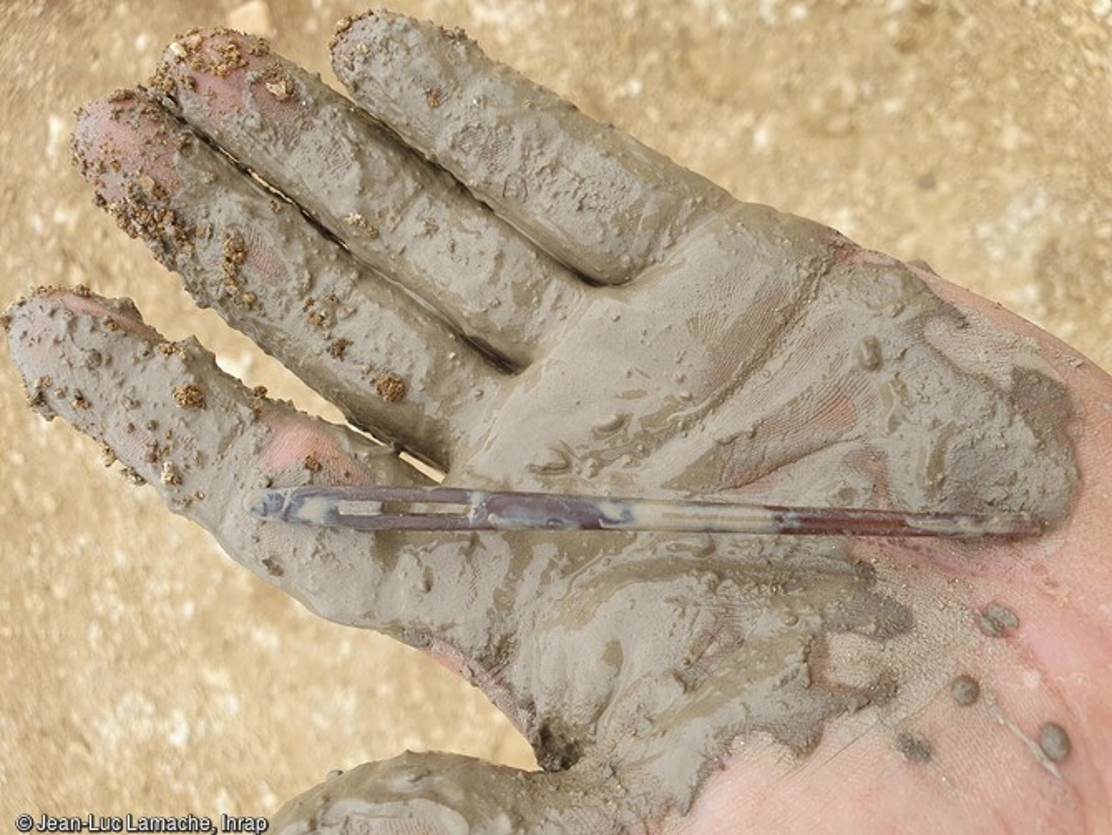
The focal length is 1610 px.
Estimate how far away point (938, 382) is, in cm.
25.8
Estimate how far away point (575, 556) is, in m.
0.263
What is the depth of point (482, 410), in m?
0.273
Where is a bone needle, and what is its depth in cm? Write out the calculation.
Location: (606, 513)
Edges: (248, 500), (1038, 527)
Span in pixels = √((1038 − 248)² + (527 − 500)²) = 790 px
True span ≈ 12.4 cm
Distance = focal length × true span ÷ span in pixels = 1610 × 12.4 ÷ 790 = 25.3 cm
